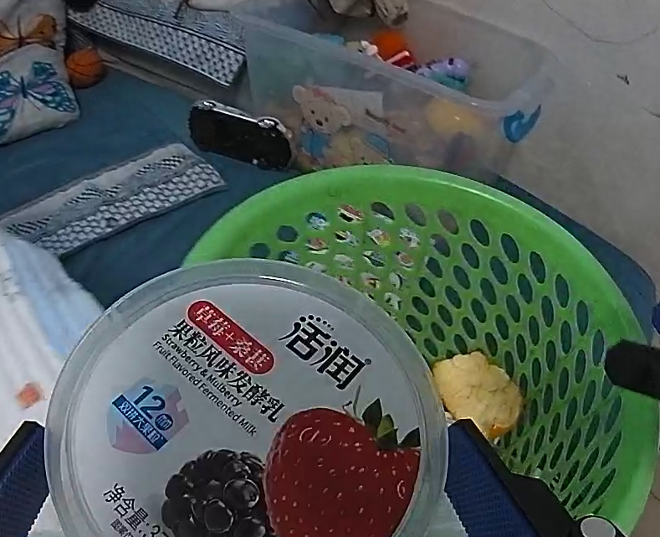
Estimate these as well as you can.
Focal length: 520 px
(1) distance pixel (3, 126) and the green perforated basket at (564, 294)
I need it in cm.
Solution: ~94.2 centimetres
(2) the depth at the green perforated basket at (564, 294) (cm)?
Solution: ~31.2 centimetres
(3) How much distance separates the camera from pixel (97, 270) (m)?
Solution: ~0.641 metres
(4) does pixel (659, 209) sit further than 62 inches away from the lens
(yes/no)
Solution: No
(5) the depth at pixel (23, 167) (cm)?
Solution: ~78.4 centimetres
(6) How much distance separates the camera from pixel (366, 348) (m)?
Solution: ~0.117 metres
